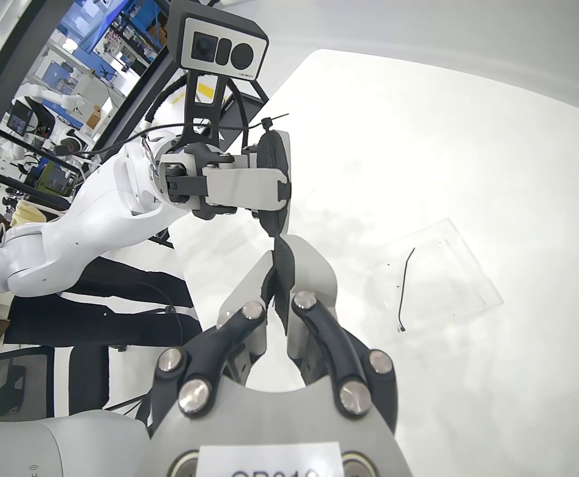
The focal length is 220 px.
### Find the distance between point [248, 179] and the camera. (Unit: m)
roughly 0.113 m

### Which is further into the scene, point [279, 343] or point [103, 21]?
point [103, 21]

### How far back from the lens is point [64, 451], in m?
roughly 0.273 m

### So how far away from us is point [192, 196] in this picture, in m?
roughly 0.145 m

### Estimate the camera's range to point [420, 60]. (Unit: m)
roughly 1.103 m

